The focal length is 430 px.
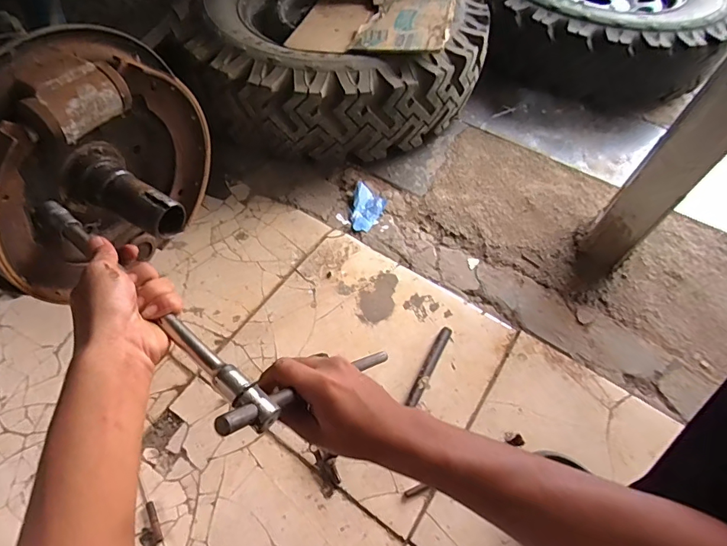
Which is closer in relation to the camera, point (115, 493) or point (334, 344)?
point (115, 493)

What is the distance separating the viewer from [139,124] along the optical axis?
17.18 inches

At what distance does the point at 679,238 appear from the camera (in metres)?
0.96

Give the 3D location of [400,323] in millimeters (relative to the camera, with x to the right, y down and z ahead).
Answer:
(62, 89, 781)

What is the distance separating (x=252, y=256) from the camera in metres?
0.83

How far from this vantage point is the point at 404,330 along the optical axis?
773 mm

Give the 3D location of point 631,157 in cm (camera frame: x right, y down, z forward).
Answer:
(61.7, -26.9, 107.9)

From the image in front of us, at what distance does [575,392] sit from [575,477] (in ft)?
1.41

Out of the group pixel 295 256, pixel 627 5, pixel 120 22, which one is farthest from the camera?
pixel 627 5

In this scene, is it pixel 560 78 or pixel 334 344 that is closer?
pixel 334 344

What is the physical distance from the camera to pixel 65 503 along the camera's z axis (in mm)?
231

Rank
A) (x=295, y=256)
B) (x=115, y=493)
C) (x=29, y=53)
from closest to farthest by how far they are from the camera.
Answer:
(x=115, y=493) → (x=29, y=53) → (x=295, y=256)

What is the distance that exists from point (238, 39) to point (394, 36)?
325 mm

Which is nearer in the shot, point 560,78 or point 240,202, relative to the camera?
point 240,202

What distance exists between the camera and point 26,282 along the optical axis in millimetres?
359

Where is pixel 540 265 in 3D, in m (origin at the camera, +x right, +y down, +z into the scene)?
(0.337, -0.014, 0.877)

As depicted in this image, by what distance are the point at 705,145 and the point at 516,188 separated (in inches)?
14.40

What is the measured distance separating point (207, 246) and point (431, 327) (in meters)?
0.46

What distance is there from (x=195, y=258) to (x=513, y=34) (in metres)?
0.90

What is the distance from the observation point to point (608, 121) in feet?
3.69

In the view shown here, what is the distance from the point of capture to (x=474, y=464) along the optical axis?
0.35 m

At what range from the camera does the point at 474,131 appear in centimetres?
107.8

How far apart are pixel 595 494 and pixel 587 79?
1.05 metres
